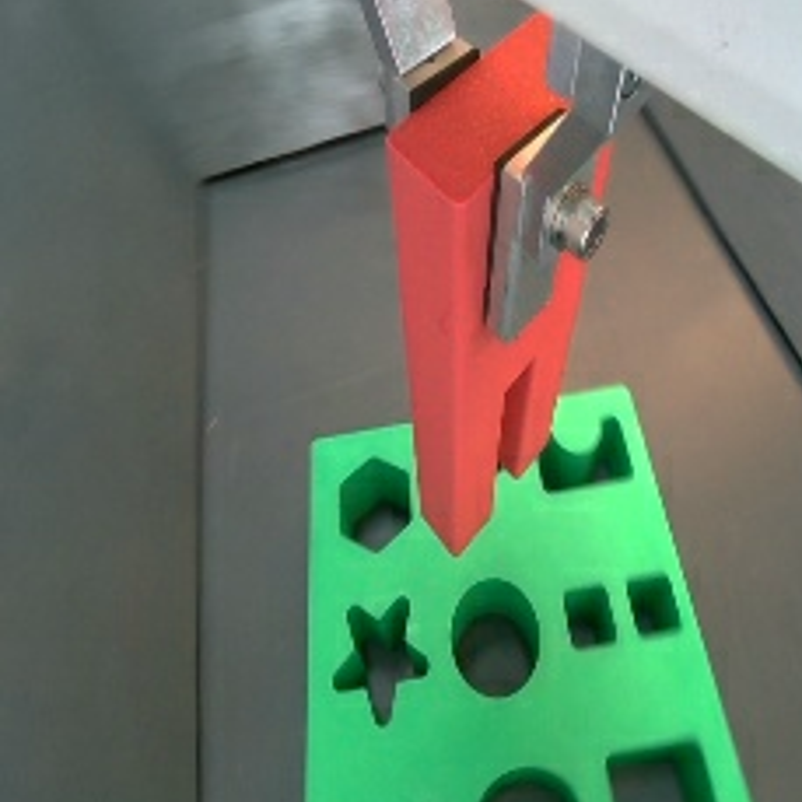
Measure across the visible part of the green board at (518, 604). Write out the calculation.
Actual span: about 23.1 cm
Opposite edges: (309, 604), (691, 604)
Span in the image = 691 - 309 = 382 px
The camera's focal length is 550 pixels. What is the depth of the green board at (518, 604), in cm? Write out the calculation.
Depth = focal length * actual span / span in the image = 550 * 23.1 / 382 = 33.3 cm
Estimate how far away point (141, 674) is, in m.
0.343
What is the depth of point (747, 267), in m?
0.494
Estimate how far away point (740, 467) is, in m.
0.416
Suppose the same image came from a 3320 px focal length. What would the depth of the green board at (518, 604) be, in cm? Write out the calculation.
Depth = focal length * actual span / span in the image = 3320 * 23.1 / 382 = 200.8 cm
